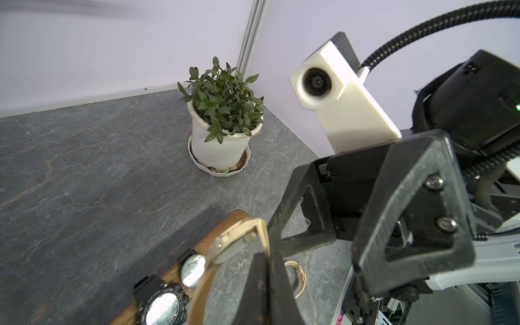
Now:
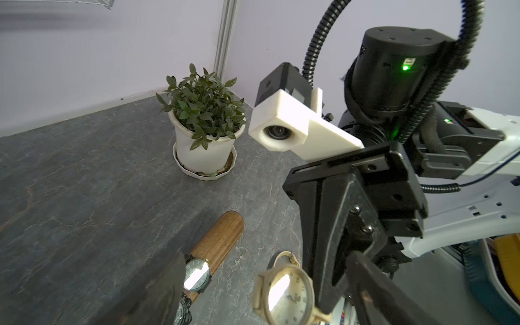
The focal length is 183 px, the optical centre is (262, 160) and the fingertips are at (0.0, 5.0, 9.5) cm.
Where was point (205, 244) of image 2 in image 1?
[209, 240]
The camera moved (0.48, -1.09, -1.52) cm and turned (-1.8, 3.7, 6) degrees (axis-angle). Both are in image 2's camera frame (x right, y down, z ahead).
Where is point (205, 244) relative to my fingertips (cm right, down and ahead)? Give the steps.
Same point in image 1: (209, 240)
Lens distortion: small
Corrected for the turn = (209, 240) rotated by (1.8, -3.7, -6) degrees = (205, 240)
Parallax in y = 240 - 244 = -4 px, too small to triangulate
Depth: about 29.7 cm
Right of the camera: about -9.3 cm
Down from the camera: about 12.8 cm
Offset = (right, down, depth) - fingertips = (-9.3, 12.8, 29.7) - (0.0, 5.0, 9.5) = (-9.3, 7.8, 20.2) cm
Would the fingertips close on that exact spot? no
